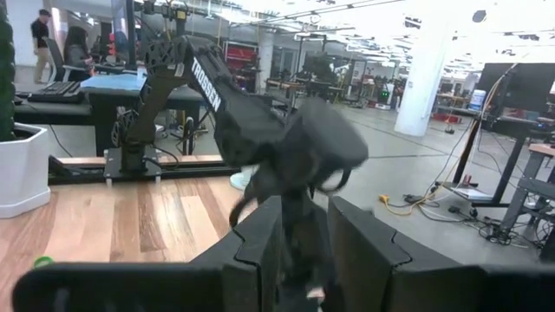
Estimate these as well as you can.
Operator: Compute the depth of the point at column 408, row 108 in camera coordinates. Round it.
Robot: 194 in
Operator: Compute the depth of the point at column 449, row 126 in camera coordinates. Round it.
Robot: 203 in
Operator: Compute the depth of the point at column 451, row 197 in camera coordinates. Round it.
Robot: 124 in
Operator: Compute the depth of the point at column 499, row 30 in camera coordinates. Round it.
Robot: 174 in
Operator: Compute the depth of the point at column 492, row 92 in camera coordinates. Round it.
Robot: 108 in
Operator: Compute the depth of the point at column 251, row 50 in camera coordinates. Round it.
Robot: 193 in
